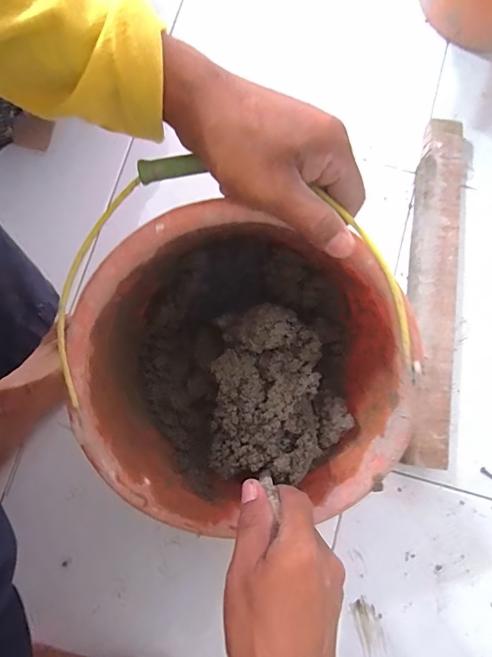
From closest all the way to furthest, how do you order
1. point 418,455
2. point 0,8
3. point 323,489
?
point 0,8 < point 323,489 < point 418,455

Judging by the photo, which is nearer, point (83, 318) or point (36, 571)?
point (83, 318)

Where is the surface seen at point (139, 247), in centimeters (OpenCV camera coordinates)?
(-7.2, -5.5, 28.4)

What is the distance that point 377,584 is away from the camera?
0.502m

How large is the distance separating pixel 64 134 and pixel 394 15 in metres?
0.523

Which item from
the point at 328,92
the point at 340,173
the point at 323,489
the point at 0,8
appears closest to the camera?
the point at 0,8

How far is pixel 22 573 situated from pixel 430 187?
69.4cm

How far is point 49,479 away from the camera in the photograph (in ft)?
1.699

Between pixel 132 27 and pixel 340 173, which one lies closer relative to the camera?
pixel 132 27

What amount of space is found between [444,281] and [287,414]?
12.12 inches

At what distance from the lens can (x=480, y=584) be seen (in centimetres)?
50.6

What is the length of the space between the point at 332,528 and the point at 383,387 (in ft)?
0.796

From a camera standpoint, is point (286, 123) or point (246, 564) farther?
point (246, 564)

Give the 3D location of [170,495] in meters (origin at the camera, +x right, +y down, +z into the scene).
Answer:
(-0.068, 0.151, 0.381)

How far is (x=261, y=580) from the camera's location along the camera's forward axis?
26.6 centimetres

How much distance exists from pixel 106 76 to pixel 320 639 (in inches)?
13.45

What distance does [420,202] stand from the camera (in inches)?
21.85

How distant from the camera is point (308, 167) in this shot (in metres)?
0.257

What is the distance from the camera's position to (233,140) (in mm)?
238

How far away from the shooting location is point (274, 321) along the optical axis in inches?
13.50

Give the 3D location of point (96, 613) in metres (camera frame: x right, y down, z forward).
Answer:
(-0.175, 0.333, 0.495)

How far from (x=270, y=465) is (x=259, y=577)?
10.1 centimetres

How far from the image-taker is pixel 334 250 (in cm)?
27.8
